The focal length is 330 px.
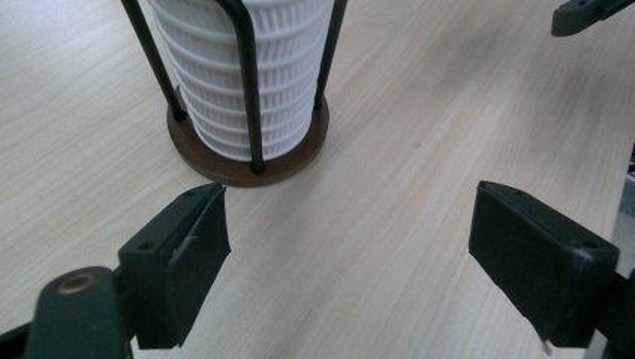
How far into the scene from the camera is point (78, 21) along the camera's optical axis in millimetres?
249

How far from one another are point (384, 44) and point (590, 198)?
0.206 m

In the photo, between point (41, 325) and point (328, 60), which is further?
point (328, 60)

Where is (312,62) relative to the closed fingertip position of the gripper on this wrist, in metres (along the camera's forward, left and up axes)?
(0.044, 0.012, 0.065)

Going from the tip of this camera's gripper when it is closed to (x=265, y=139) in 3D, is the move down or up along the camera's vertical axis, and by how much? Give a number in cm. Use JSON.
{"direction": "up", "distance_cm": 3.0}

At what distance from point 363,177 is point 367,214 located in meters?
0.027

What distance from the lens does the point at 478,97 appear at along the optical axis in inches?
10.93

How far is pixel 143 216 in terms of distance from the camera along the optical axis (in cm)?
18.9

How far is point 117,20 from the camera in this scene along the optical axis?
10.05 inches

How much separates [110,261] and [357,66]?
22.3cm

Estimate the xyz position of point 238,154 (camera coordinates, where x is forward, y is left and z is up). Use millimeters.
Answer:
(197, 48, 15)

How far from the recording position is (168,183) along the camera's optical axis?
0.201 metres

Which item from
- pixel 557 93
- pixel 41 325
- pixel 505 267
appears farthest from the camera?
pixel 557 93

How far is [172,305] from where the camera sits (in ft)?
0.217

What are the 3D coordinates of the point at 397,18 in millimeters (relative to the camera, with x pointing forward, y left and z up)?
(310, -77, 155)

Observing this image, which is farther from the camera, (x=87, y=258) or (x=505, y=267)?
(x=87, y=258)

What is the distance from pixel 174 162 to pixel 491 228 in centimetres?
18.5

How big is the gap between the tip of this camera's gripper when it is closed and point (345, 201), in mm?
101

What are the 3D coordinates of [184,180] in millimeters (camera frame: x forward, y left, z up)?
(204, 83, 0)

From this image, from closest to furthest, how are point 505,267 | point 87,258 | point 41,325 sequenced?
point 41,325, point 505,267, point 87,258

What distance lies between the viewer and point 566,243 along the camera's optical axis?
2.59 inches

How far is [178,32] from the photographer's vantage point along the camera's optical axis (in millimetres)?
127

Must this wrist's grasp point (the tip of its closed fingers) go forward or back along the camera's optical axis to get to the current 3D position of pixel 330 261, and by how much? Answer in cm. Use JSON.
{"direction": "forward", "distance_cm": 8.1}

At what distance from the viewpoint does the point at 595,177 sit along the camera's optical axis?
0.843 ft

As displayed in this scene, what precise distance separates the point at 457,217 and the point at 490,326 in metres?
0.068

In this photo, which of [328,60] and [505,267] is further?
[328,60]

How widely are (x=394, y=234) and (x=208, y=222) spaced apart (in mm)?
148
